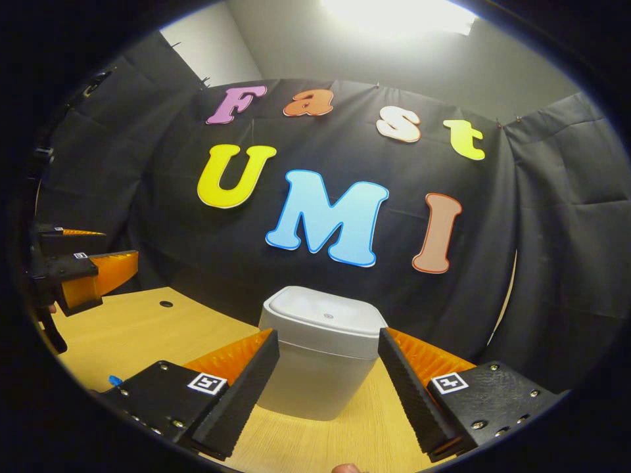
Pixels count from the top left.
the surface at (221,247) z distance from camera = 68.6cm
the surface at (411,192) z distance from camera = 62.4cm
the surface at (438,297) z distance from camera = 60.3cm
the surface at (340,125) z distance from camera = 69.3cm
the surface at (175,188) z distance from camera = 72.7cm
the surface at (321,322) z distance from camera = 26.1cm
